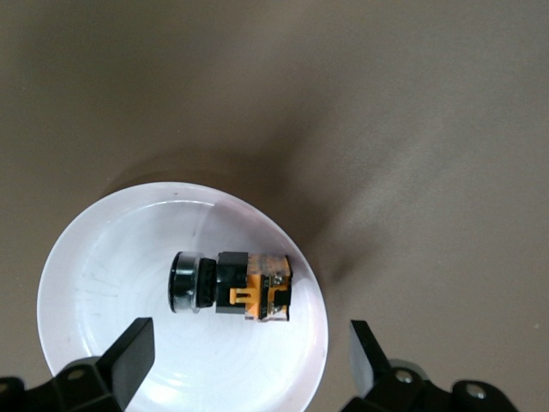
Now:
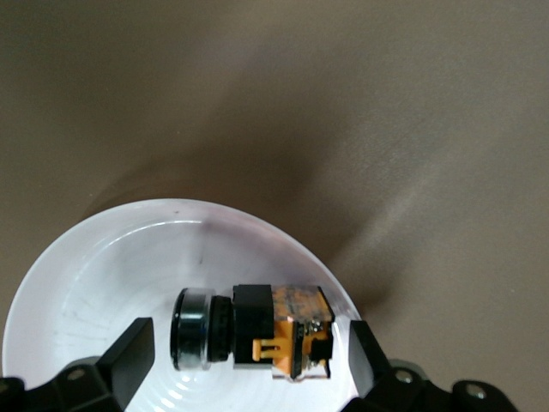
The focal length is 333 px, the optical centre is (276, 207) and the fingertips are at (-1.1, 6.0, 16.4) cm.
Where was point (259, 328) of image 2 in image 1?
[235, 280]
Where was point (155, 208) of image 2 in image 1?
[158, 190]
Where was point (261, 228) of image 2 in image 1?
[242, 208]
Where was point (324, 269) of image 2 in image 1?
[289, 240]
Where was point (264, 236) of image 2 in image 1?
[244, 214]
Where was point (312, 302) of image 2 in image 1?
[278, 264]
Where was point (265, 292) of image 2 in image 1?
[243, 257]
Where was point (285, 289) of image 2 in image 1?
[259, 256]
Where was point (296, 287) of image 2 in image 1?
[268, 255]
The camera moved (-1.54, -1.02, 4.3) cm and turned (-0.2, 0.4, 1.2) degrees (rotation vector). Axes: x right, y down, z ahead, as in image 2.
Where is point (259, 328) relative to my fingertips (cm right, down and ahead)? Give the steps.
Same point in image 1: (235, 280)
Lens distortion: small
With the camera's turn undone = (235, 280) rotated by (0.2, -0.4, -1.2) degrees = (234, 280)
Parallax in y = 280 - 328 = -48 px
Pixels from centre = 280 - 207 = 73 px
Depth = (focal length · move down - pixels from centre · move ahead) / parallax = (333 · (-1.02) - 73 · 4.3) / (-48) = (-339.66 - 313.9) / (-48) = -653.56 / (-48) = 13.6 cm
Right of the camera = (x - centre x) · depth / focal length = (259 - 276) · 13.6 / 333 = -0.7 cm
Down from the camera = (y - centre y) · depth / focal length = (328 - 207) · 13.6 / 333 = 4.9 cm
Offset = (right, down, depth) - fingertips = (-0.7, 4.9, 13.6) - (-1.1, 6.0, 16.4) = (0.4, -1.1, -2.8) cm
If I closed now, would that point be between the fingertips? maybe
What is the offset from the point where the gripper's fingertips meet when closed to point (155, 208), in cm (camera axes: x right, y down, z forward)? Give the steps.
Same point in image 1: (158, 190)
Lens distortion: small
With the camera's turn undone = (158, 190) rotated by (0.2, -0.4, -1.2) degrees = (155, 191)
Parallax in y = 191 - 208 = -17 px
Pixels from centre = 191 - 207 = -16 px
Depth = (focal length · move down - pixels from centre · move ahead) / parallax = (333 · (-1.02) - (-16) · 4.3) / (-17) = (-339.66 - (-68.8)) / (-17) = -270.86 / (-17) = 15.9 cm
Right of the camera = (x - centre x) · depth / focal length = (155 - 276) · 15.9 / 333 = -5.8 cm
Down from the camera = (y - centre y) · depth / focal length = (208 - 207) · 15.9 / 333 = 0.0 cm
Offset = (right, down, depth) - fingertips = (-5.8, 0.0, 15.9) - (-1.1, 6.0, 16.4) = (-4.7, -6.0, -0.5) cm
If I closed now, would that point be between the fingertips? no
